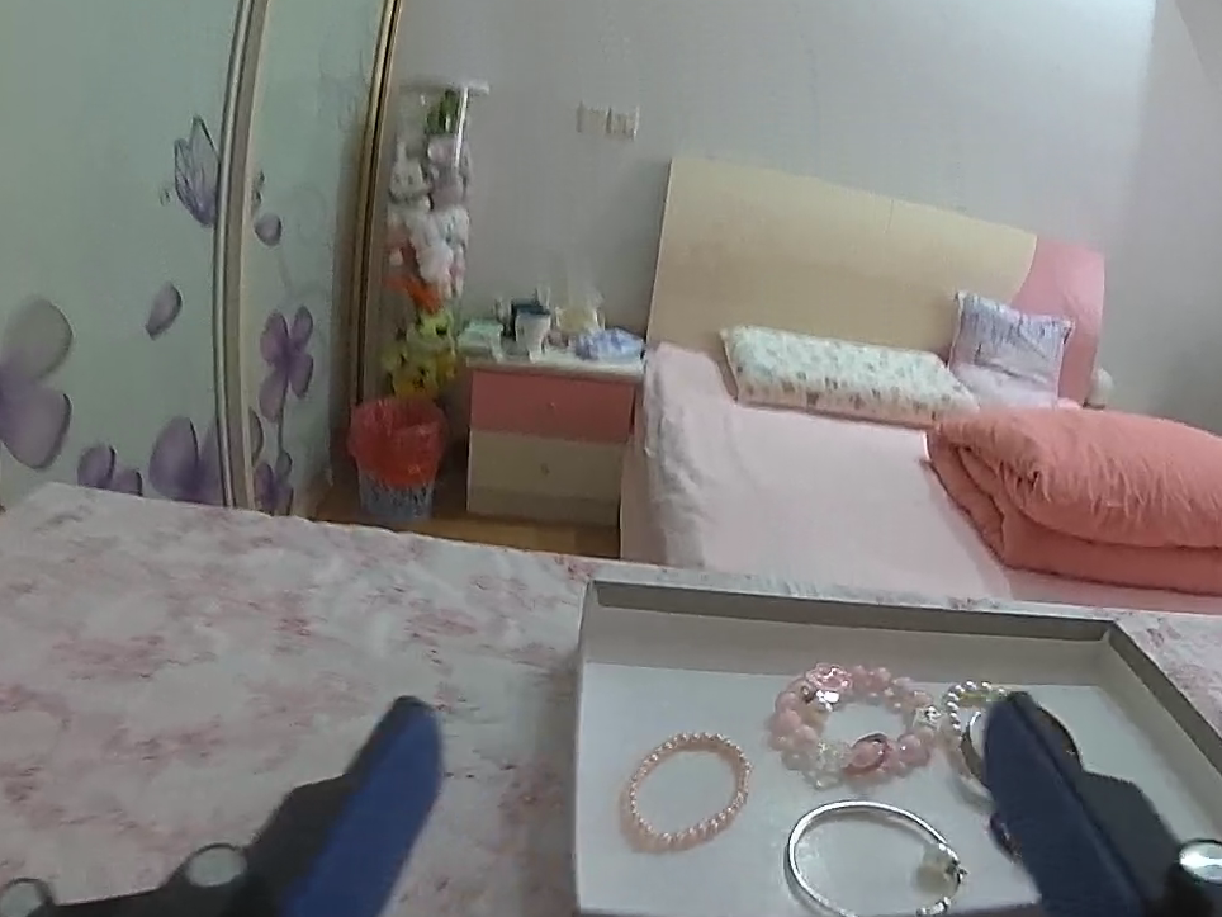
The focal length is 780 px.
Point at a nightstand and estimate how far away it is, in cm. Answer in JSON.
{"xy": [552, 424], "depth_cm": 200.3}
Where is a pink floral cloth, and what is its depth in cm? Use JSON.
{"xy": [100, 693], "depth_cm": 27.0}
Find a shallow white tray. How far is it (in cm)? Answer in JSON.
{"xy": [664, 658], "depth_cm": 38.9}
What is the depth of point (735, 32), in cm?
196.4
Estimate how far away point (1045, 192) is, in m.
2.25
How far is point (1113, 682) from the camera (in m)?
0.42
